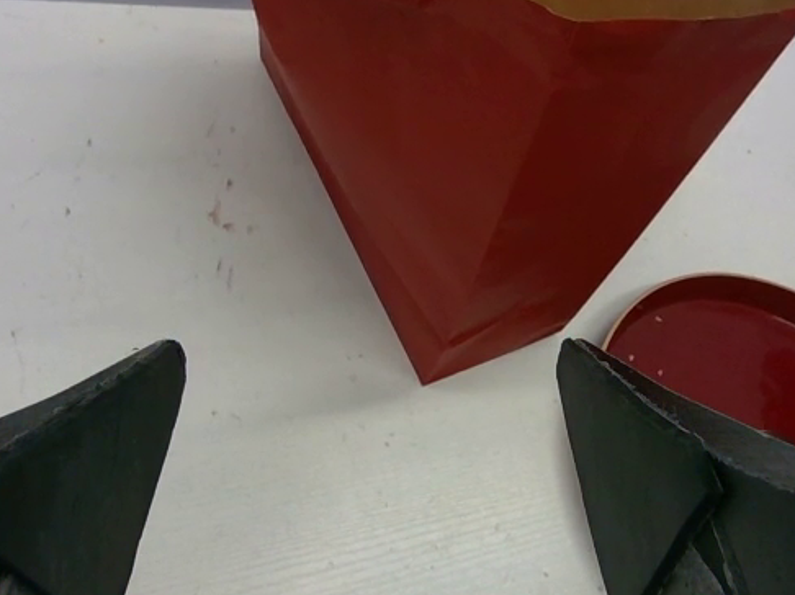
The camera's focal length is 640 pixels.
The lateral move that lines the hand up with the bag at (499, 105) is 4.2 cm right.
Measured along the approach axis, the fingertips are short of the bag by 12.1 cm.
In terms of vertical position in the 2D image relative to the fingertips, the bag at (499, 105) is further up.
